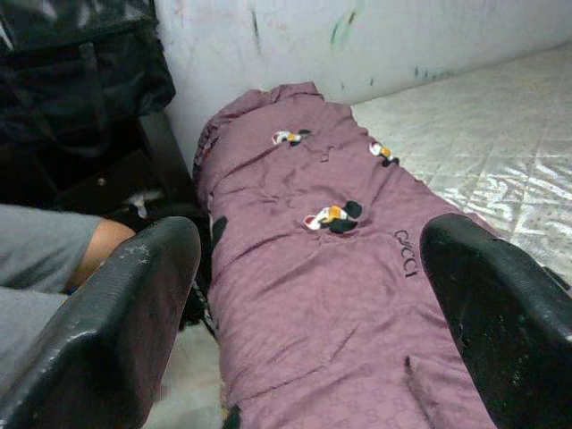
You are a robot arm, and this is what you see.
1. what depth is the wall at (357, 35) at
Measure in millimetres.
1318 mm
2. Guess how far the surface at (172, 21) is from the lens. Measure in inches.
46.5 in
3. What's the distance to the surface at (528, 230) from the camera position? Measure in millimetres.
623 mm
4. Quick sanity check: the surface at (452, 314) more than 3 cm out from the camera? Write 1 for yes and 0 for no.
1
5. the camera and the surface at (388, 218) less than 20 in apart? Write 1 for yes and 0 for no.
0
